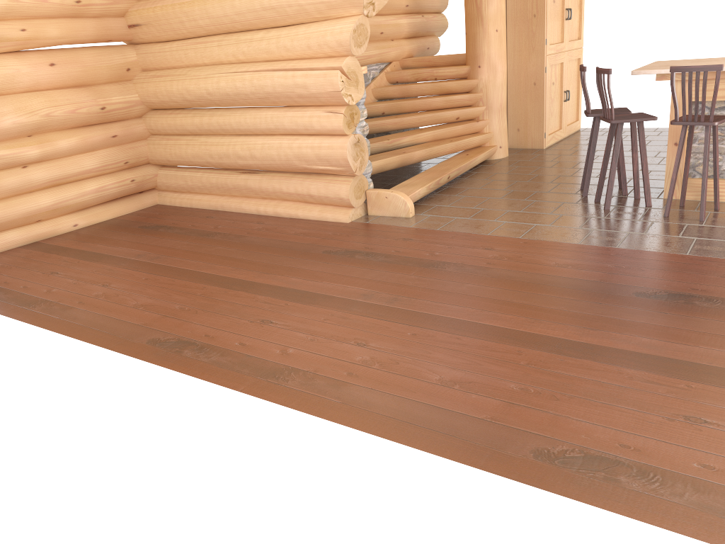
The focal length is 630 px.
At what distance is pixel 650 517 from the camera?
2.35 meters

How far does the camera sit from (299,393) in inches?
134

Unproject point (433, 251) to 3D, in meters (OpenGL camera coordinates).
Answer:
(0.62, 0.18, -5.43)

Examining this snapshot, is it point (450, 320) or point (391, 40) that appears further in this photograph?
point (391, 40)

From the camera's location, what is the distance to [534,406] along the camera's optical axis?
122 inches

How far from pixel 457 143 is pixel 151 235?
4.01 metres

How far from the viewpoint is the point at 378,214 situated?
6.66 m

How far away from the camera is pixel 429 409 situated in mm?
3148

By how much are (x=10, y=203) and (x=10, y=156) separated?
497 millimetres

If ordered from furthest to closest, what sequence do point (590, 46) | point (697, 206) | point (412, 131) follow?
point (590, 46) → point (412, 131) → point (697, 206)

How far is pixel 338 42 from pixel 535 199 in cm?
262

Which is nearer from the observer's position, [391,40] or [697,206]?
[697,206]

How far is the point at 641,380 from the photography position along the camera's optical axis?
3.23m

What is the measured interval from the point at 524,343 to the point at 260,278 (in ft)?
7.69

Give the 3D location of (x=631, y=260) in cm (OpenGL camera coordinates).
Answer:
(206, 9, -481)

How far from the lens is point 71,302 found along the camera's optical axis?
5.04 m

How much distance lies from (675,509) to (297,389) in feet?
6.21

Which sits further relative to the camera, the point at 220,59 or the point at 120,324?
the point at 220,59

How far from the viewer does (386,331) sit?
13.2 feet

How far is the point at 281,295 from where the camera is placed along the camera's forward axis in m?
4.79

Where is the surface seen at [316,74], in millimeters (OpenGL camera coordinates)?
(-444, 1918, -6108)

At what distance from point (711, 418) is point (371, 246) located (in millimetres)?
3330

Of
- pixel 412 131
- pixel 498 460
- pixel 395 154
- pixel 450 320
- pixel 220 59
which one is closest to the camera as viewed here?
pixel 498 460
